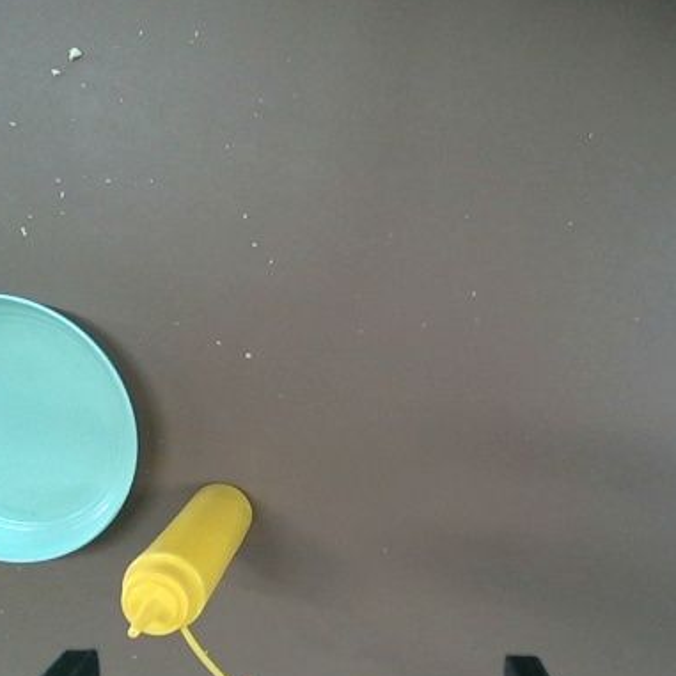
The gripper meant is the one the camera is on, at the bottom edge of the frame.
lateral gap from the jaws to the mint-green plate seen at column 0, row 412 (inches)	9.7 to the left
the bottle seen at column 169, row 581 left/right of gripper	left
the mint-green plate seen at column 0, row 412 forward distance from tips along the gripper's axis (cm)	34.9
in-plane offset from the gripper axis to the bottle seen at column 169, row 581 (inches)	3.5 to the left and 2.1 down
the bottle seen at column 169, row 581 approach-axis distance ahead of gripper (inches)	8.2
